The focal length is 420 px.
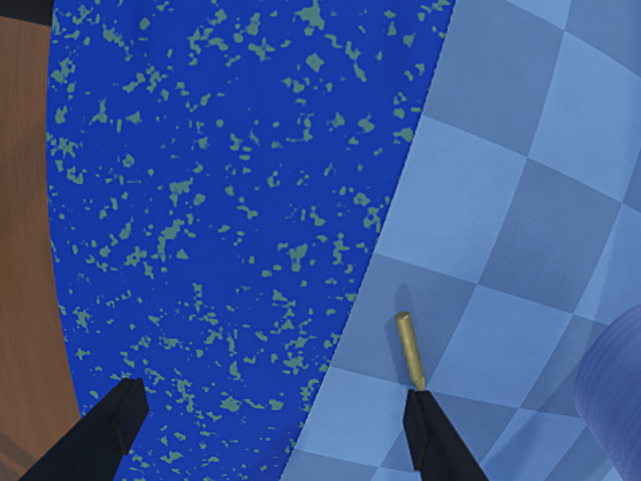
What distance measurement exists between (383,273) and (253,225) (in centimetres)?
5.0

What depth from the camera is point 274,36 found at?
5.08 inches

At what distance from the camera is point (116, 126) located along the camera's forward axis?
138 mm

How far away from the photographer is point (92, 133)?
13.9cm

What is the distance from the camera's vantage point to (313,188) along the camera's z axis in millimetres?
144

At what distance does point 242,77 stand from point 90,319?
0.120m

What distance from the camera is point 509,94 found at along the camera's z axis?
0.132m

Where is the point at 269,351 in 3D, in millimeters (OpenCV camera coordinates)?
(-20, 45, 164)

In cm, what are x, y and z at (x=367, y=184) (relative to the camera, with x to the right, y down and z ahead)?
(1.6, -1.9, 14.4)

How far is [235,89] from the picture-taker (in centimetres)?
13.4

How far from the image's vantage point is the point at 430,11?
0.125 m

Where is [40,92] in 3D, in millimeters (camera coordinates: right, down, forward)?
(-578, -310, 701)

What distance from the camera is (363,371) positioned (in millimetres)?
165

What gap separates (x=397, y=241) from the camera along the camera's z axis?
149 millimetres
